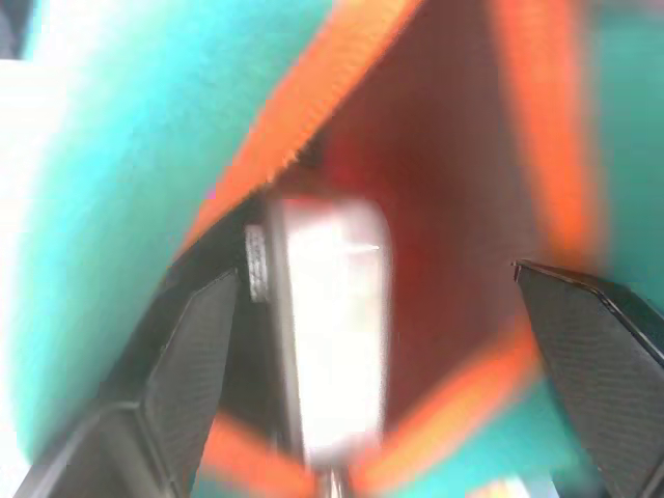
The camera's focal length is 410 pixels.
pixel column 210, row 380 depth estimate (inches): 3.6
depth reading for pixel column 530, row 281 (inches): 3.6
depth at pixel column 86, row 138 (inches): 2.1
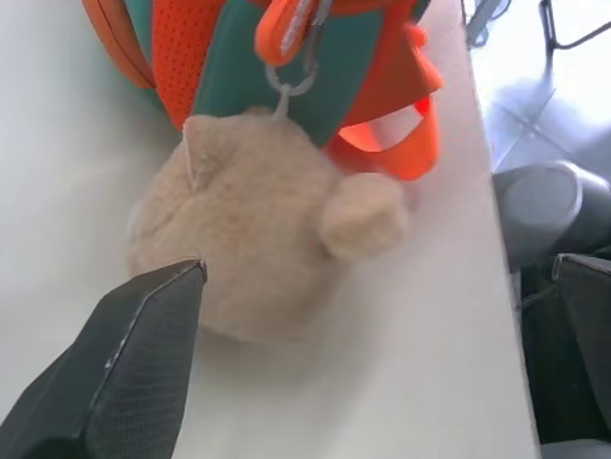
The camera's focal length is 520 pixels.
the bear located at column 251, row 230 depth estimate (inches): 6.1
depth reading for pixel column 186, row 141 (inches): 6.1
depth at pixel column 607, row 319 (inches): 3.3
